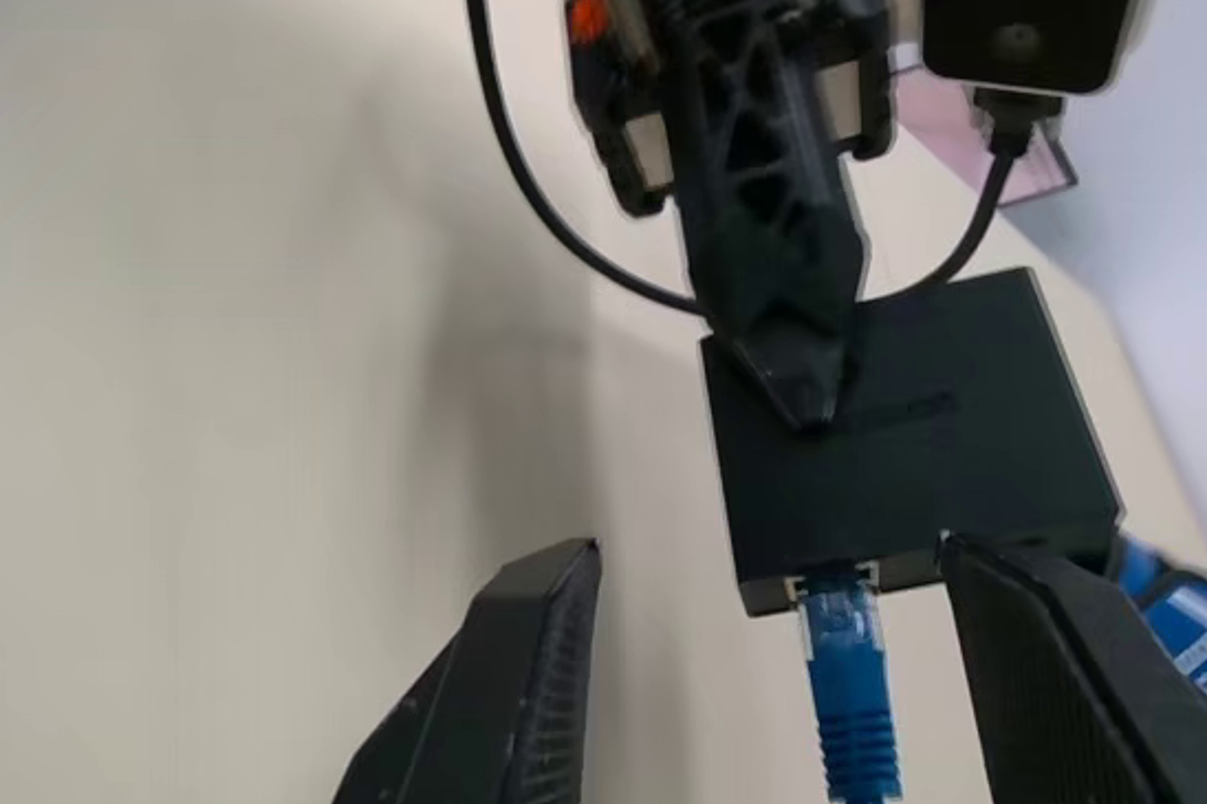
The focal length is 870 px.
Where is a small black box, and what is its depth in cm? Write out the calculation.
Location: (963, 430)
Endpoints: (724, 474), (1084, 414)
Apparent span = sqrt((1084 - 724)**2 + (474 - 414)**2) = 365 px
True span ~ 5.6 cm
Depth = focal length * true span / apparent span = 870 * 5.6 / 365 = 13.3 cm
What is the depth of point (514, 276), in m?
0.29
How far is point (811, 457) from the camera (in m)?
0.13
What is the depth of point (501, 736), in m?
0.07
